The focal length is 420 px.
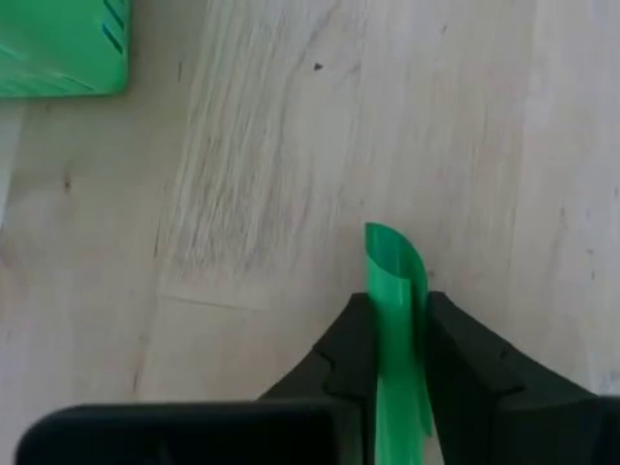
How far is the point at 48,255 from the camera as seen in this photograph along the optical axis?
98mm

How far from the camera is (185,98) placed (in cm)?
9.5

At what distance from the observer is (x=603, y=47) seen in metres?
0.086

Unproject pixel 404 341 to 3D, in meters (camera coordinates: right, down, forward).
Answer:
(0.019, 0.022, 0.083)

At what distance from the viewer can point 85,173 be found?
0.097m

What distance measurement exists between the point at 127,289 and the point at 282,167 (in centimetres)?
4.3

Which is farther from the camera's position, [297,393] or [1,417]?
[1,417]

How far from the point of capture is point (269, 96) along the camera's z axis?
0.303ft

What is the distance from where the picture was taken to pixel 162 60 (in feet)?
0.314

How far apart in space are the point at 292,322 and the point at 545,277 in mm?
54

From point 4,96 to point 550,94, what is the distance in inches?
4.71

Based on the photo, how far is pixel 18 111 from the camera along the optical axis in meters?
0.099

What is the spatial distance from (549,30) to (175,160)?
8.8 centimetres

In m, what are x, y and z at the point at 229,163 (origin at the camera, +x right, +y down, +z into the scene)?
(-0.017, -0.015, 0.094)

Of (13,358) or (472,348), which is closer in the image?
(472,348)

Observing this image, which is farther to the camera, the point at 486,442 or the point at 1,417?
the point at 1,417

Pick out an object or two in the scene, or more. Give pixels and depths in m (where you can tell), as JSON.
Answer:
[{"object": "green mesh basket", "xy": [29, 45]}, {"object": "wood tabletop", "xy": [545, 155], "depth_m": 0.087}]

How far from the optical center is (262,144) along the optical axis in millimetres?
94
